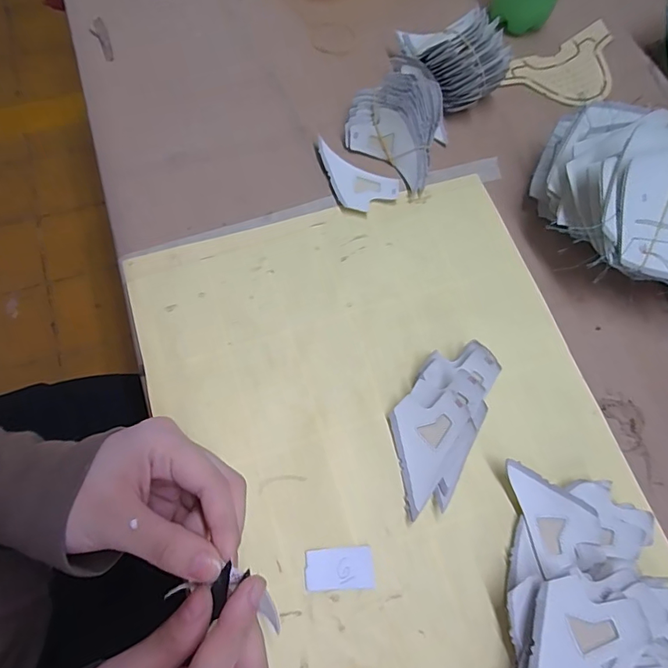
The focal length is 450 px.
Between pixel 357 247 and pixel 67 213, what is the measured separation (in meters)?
1.068

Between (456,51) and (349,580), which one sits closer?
(349,580)

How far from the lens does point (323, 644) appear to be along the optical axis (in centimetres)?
28.1

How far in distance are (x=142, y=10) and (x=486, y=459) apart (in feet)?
1.732

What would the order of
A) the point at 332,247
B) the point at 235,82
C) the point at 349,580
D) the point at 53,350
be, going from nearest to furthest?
the point at 349,580 < the point at 332,247 < the point at 235,82 < the point at 53,350

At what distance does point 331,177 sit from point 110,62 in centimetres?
23.7

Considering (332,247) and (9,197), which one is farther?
(9,197)

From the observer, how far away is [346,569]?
0.968 ft

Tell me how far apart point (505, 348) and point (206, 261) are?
0.249 m

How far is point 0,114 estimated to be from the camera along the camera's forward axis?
1.179 meters

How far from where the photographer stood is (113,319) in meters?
1.086

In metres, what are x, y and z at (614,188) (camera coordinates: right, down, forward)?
(0.191, -0.099, 0.306)

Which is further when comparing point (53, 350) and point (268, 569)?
point (53, 350)

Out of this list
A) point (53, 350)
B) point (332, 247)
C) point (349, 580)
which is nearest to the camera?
point (349, 580)

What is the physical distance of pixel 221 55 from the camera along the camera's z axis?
0.432 meters

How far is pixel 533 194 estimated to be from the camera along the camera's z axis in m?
0.388

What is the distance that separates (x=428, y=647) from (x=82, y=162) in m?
1.301

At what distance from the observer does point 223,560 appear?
8.06 inches

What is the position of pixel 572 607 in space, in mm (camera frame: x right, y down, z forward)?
(140, 160, 263)

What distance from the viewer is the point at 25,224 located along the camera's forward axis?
44.71 inches

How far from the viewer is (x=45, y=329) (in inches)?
42.22

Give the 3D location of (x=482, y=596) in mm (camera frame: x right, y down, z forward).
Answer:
(97, 172, 295)

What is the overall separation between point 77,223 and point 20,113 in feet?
1.122
